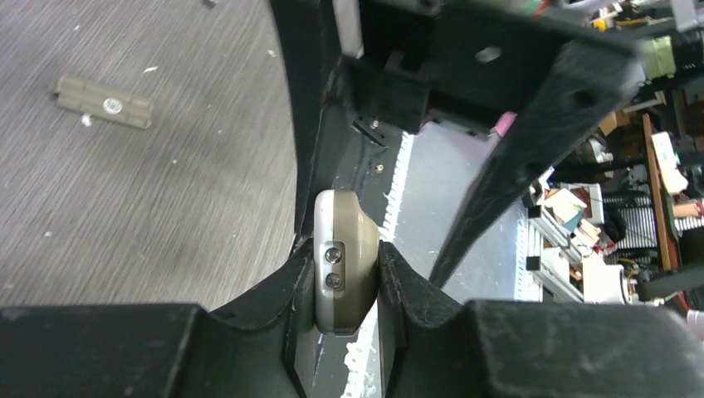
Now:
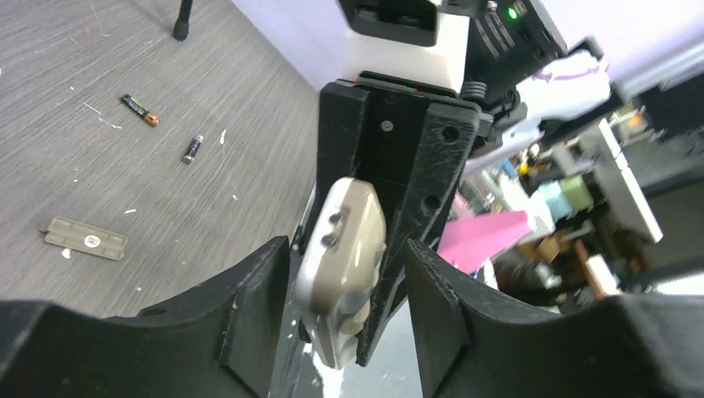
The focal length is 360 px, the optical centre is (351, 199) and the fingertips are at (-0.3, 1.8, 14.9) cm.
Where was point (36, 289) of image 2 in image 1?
[63, 160]
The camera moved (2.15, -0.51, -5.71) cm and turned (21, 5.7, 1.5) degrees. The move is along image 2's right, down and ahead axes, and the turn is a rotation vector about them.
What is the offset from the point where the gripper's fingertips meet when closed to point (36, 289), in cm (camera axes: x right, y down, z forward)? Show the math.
In image 1: (63, 160)
Lens distortion: small
Without the rotation = (63, 160) rotated by (-21, -5.7, -1.5) degrees = (-12, 306)
Parallax in x = -12 - 36 = -48 px
Pixels from centre = -12 - 351 = -363 px
Depth = (focal length * move right - pixels from centre * move ahead) / parallax = (360 * 2.15 - (-363) * (-5.71)) / (-48) = (774 - 2072.73) / (-48) = -1298.73 / (-48) = 27.1 cm
Right of the camera: about -24.1 cm
Down from the camera: about 6.9 cm
From the fingertips = (right, down, depth) - fingertips = (-24.1, 6.9, 27.1) - (-0.3, 1.8, 14.9) = (-23.8, 5.1, 12.2) cm
Between the fingers? no
